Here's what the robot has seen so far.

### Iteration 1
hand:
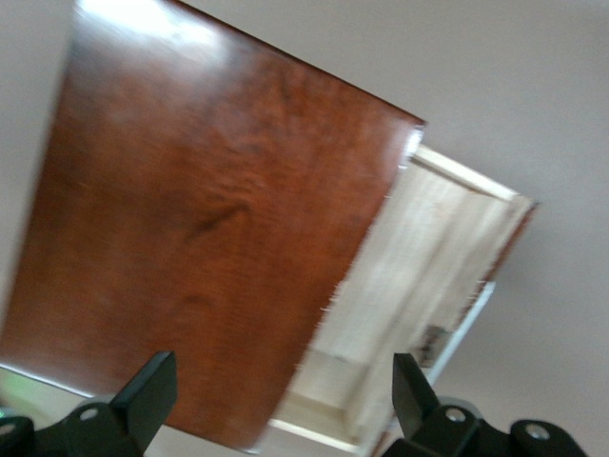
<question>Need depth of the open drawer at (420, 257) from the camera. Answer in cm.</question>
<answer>Maybe 49.6 cm.</answer>

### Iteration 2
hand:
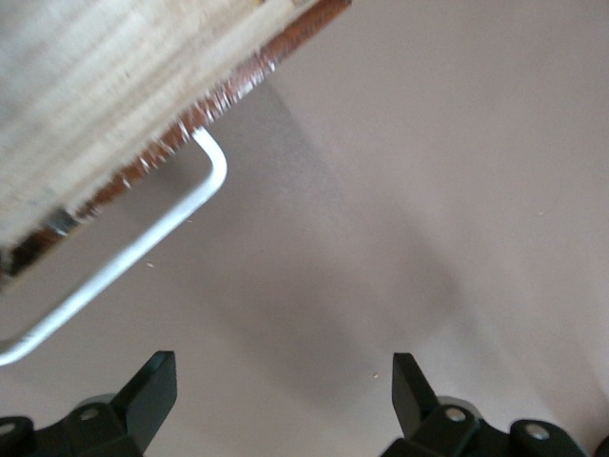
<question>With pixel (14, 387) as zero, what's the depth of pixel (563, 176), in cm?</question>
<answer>Just about 13.0 cm.</answer>
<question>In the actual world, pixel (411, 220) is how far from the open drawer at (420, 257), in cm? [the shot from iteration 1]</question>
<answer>5.3 cm or so.</answer>

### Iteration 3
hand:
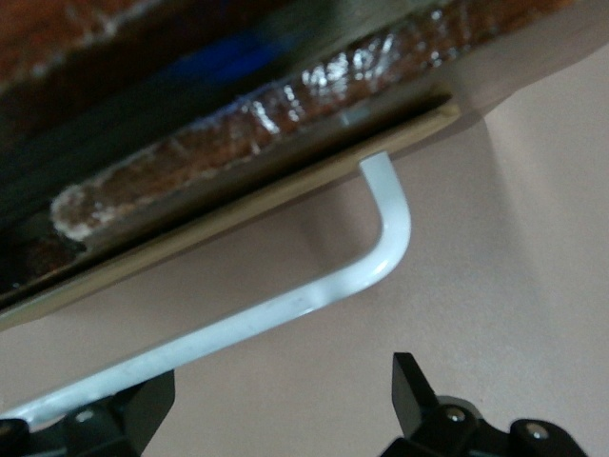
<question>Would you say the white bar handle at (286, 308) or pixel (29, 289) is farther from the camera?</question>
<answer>Pixel (29, 289), by depth.</answer>
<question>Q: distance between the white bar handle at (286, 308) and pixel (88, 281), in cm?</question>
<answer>Somewhere around 8.9 cm.</answer>
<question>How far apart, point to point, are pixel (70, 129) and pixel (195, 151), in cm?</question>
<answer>Somewhere around 2.2 cm.</answer>
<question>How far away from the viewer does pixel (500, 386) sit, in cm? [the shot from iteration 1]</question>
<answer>The camera is 58.4 cm from pixel (500, 386).</answer>
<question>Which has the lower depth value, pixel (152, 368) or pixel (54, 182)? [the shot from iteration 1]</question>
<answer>Pixel (152, 368) sits closer.</answer>
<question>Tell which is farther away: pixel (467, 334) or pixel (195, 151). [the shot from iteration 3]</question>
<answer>Pixel (467, 334), by depth.</answer>
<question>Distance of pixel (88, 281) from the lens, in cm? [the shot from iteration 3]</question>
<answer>Roughly 13.8 cm.</answer>
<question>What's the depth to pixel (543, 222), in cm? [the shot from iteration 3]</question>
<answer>That's 23.4 cm.</answer>
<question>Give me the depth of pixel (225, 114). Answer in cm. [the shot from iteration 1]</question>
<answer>Pixel (225, 114) sits about 27.3 cm away.</answer>
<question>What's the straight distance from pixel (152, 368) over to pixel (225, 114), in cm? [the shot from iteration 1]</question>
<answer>It's about 19.6 cm.</answer>
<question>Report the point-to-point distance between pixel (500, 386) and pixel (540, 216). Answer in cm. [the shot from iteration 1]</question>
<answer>Roughly 27.8 cm.</answer>
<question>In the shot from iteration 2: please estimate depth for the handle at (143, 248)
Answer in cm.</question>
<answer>33.8 cm from the camera.</answer>
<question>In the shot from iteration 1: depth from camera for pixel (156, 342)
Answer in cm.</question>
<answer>Estimated at 32.3 cm.</answer>
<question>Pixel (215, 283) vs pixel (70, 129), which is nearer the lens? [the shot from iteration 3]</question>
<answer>Pixel (70, 129).</answer>
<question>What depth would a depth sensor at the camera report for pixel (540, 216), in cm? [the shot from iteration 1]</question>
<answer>Pixel (540, 216) sits about 51.2 cm away.</answer>
